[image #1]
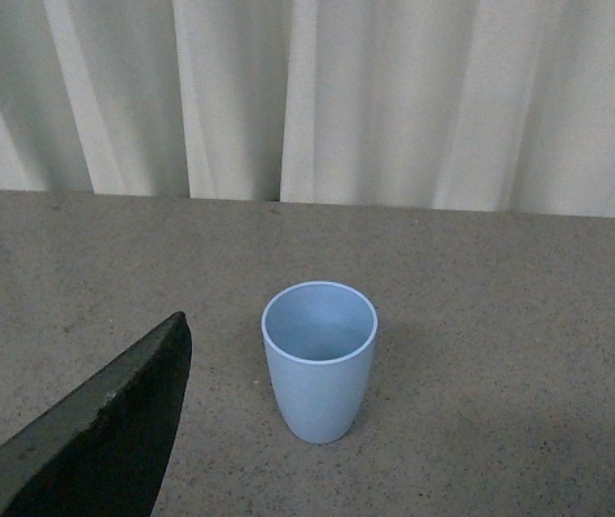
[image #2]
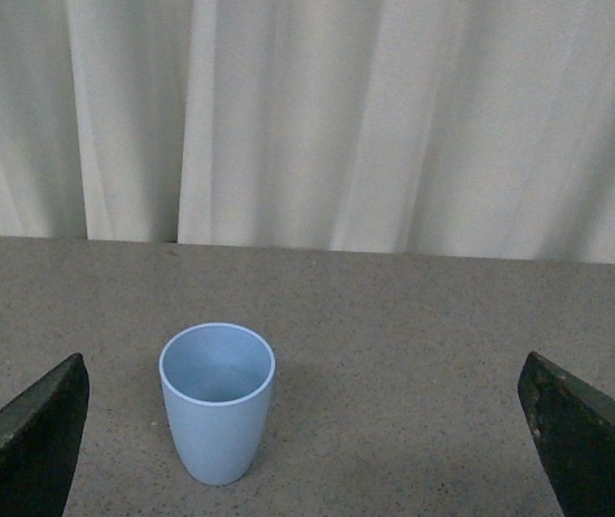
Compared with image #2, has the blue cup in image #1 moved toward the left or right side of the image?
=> Right
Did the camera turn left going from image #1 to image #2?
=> No
